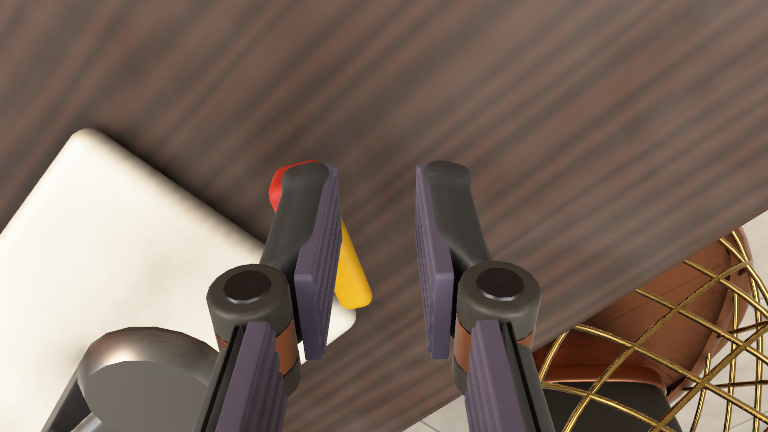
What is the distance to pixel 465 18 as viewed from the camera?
16.3 centimetres

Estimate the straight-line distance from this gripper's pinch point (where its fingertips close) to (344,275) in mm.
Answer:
52

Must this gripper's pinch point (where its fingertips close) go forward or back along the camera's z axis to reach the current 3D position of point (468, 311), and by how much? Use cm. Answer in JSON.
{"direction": "back", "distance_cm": 3.6}

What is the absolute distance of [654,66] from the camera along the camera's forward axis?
0.171 metres

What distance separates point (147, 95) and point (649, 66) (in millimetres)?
155

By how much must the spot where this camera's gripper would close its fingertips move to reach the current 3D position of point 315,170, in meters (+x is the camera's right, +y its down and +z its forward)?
(-0.015, -0.016, -0.001)

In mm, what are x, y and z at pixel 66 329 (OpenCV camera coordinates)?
(-124, 44, 219)

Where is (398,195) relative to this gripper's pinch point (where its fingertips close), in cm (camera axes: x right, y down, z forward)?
(0.7, -1.2, 6.1)

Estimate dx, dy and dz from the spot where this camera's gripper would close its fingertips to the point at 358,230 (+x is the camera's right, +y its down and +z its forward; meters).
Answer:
(-0.008, 0.001, 0.070)

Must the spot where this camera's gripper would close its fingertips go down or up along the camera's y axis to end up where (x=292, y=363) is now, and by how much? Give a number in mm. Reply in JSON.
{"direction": "down", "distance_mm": 24}

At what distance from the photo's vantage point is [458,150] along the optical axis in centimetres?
18.8

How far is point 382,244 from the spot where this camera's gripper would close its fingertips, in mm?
74

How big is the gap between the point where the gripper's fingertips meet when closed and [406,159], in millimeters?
59

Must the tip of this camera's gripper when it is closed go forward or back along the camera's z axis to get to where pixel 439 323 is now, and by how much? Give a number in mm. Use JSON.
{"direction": "back", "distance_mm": 23}

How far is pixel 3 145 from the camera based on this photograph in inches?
7.35

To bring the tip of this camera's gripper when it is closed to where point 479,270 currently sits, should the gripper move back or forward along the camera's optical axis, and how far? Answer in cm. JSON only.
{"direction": "back", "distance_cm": 3.1}

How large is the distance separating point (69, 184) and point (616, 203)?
7.29 inches

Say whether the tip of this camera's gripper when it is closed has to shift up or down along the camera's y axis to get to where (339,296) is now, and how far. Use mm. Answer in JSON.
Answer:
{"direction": "down", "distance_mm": 23}

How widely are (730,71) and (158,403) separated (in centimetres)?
19.4

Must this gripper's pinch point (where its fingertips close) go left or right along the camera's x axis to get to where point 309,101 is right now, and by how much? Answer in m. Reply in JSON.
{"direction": "left", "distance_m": 0.022}
